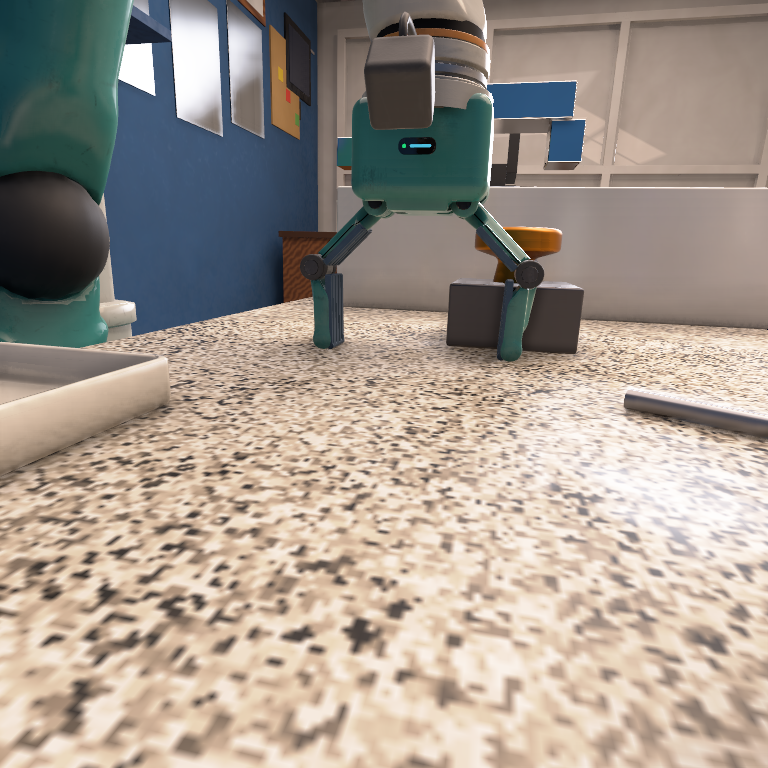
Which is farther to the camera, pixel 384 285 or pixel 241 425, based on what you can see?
pixel 384 285

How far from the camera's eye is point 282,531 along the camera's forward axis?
0.11m

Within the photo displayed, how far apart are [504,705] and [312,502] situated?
0.06 m

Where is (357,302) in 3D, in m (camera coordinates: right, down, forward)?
(-0.028, -0.085, 0.532)

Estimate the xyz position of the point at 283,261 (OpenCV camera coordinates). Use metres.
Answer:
(-0.705, -0.860, 3.568)

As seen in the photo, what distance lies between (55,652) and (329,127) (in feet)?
15.85

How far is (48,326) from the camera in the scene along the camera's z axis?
42.9 cm

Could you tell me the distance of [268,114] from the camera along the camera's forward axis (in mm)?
3456

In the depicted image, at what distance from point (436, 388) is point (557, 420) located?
0.187ft

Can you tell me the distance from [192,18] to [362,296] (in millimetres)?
2833

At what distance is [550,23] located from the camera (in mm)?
3744

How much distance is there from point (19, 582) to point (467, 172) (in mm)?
239

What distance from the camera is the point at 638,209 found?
45.6cm

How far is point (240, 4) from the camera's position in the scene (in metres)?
3.00

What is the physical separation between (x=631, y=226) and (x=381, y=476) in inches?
16.92

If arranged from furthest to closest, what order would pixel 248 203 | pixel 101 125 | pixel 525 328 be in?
pixel 248 203 > pixel 101 125 > pixel 525 328

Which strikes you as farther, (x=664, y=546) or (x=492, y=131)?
(x=492, y=131)

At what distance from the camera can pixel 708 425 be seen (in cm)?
18.2

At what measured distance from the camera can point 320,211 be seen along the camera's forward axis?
4.53 meters

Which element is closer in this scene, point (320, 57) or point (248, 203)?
point (248, 203)

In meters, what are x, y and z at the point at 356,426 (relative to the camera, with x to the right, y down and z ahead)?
(-0.009, 0.014, 0.172)

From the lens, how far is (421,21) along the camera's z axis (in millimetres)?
239

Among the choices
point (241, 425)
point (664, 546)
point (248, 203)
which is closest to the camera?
point (664, 546)
